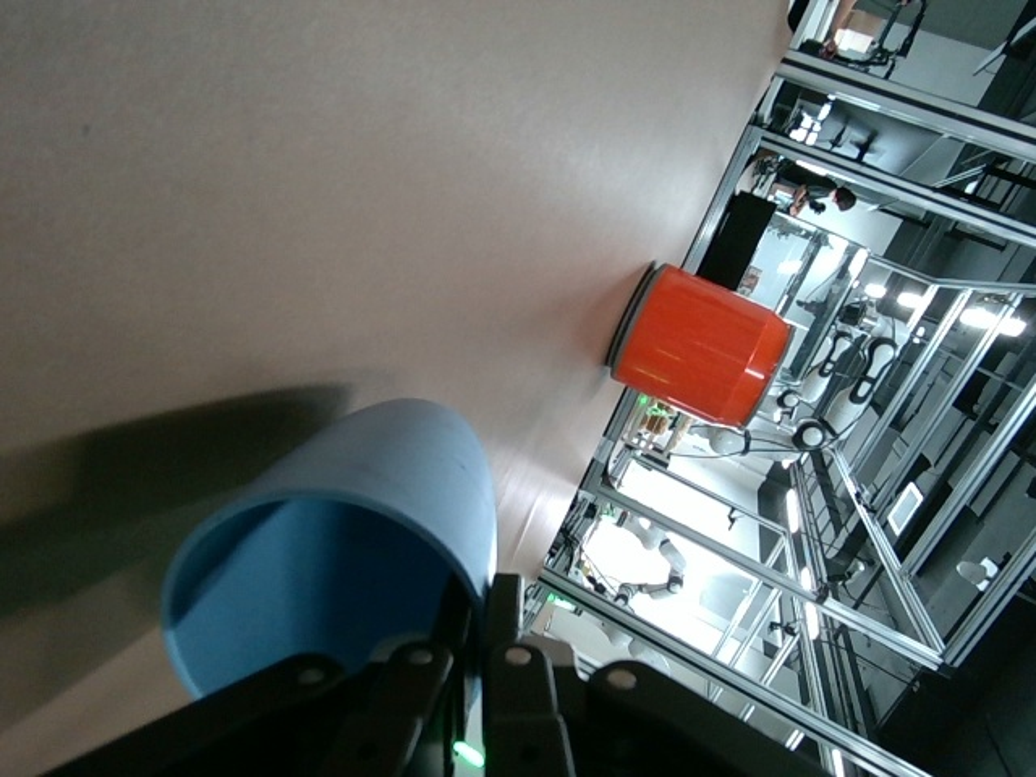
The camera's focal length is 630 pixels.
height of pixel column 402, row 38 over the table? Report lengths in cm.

~0.0 centimeters.

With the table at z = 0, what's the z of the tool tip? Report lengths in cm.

~9.0 centimeters.

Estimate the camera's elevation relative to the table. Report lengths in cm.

~10.8 centimeters.

